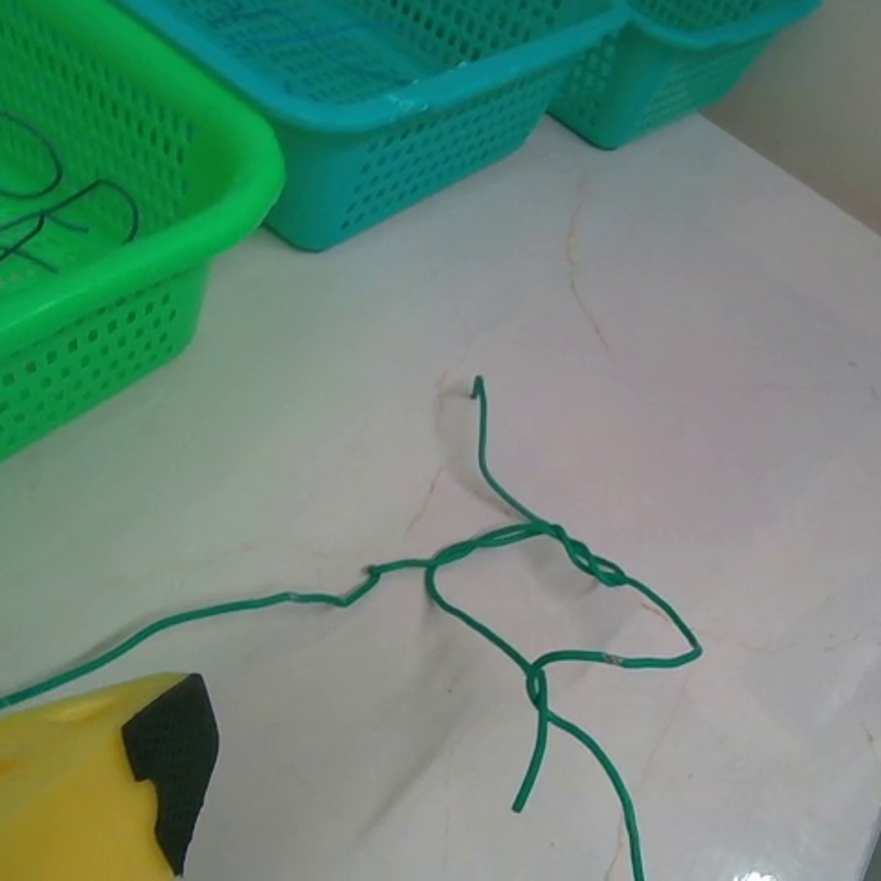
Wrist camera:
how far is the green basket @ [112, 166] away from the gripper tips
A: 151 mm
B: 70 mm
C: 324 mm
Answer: C
